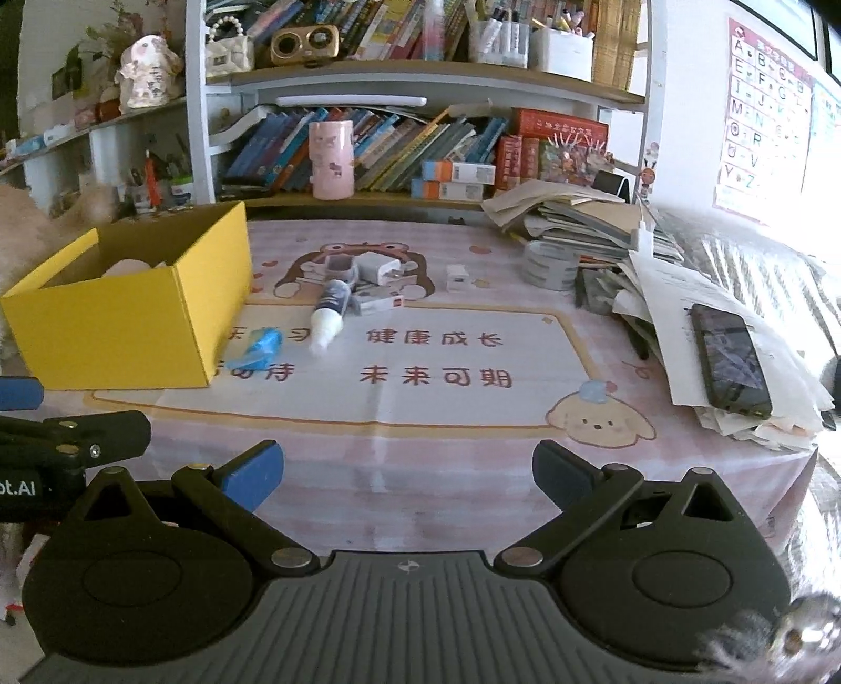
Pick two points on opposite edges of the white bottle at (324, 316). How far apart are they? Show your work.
Actual span: about 3.2 cm
Opposite edges: (312, 313), (343, 321)
Span in the image = sqrt((343 - 312)^2 + (321 - 313)^2) = 32 px
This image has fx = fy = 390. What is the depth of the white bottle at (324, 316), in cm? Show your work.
Depth = focal length * actual span / span in the image = 390 * 3.2 / 32 = 39.0 cm
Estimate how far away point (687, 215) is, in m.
0.869
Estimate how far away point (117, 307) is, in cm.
26.3
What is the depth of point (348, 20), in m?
0.602
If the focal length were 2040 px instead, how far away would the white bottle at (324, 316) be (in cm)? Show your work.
Depth = focal length * actual span / span in the image = 2040 * 3.2 / 32 = 204.0 cm
